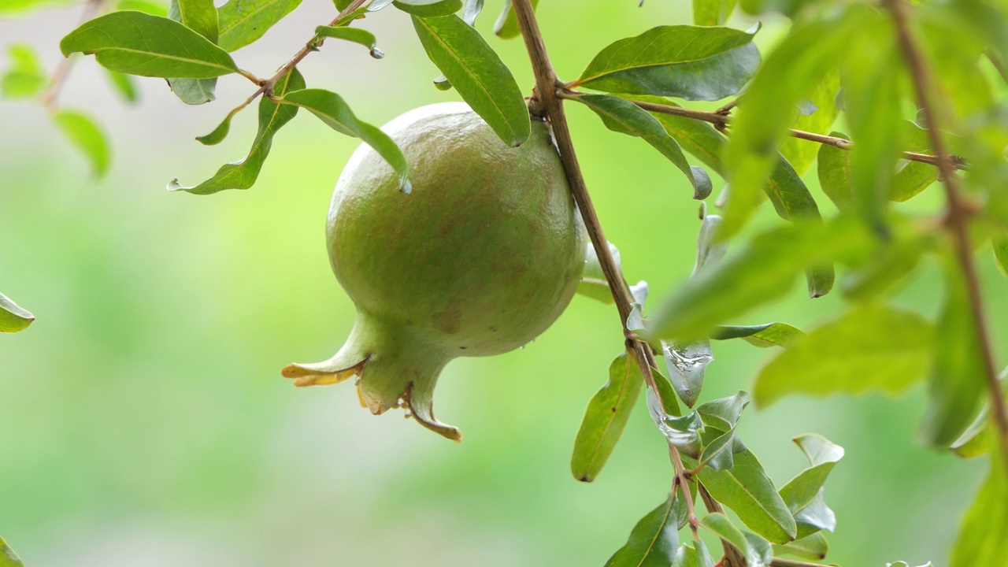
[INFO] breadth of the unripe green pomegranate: 2.9 inches
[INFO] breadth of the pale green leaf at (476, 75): 0.6 inches
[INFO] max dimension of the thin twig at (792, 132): 4.6 inches
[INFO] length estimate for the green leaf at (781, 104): 1.8 inches
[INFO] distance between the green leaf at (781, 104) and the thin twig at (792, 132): 6.0 inches
